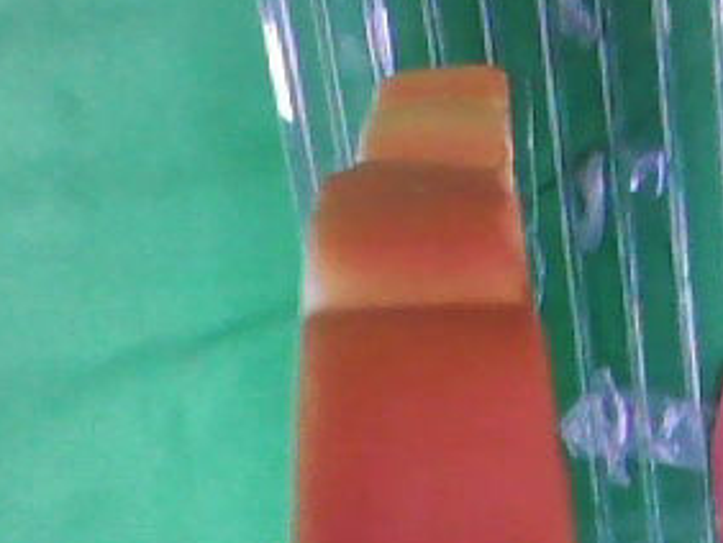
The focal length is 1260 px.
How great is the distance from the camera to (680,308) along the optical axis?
0.26 m

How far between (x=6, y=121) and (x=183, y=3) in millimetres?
42

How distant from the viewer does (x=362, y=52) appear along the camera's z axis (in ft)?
0.82

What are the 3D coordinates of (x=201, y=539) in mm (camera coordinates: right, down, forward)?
(-35, 59, 277)

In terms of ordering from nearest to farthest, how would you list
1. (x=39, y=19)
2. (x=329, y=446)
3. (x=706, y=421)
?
(x=329, y=446) < (x=39, y=19) < (x=706, y=421)

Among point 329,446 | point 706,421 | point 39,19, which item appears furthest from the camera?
point 706,421

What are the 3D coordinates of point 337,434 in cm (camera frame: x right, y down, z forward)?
(-0.2, 1.1, 8.2)

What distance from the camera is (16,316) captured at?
0.26 meters

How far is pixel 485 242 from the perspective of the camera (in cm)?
9.4

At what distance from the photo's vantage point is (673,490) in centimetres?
27.2

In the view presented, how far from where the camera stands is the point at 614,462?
27.0cm

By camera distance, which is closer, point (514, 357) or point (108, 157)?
point (514, 357)

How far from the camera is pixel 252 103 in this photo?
0.826 ft

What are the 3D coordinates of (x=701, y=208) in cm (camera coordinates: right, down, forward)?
(6.9, -1.3, 25.7)

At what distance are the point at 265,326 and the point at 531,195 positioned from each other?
61 mm

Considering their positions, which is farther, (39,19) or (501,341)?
(39,19)

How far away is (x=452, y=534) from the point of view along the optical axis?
0.258ft

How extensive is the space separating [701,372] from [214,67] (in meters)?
0.12

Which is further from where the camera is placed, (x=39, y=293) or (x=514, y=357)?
(x=39, y=293)

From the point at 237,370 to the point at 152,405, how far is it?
20mm

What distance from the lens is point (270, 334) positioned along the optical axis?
26.5cm

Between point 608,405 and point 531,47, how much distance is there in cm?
7.8
